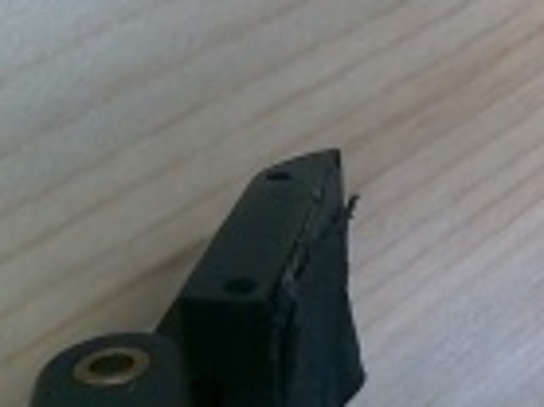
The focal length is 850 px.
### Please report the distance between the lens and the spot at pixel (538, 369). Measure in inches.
Roughly 6 inches.

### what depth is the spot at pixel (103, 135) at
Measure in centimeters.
Roughly 12 centimeters.

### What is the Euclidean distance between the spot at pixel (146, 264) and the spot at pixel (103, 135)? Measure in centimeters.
Roughly 2 centimeters.

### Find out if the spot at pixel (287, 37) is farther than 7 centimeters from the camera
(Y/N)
Y.

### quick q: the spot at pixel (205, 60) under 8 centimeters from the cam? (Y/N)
N.

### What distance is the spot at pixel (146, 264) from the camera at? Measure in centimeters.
Roughly 12 centimeters.

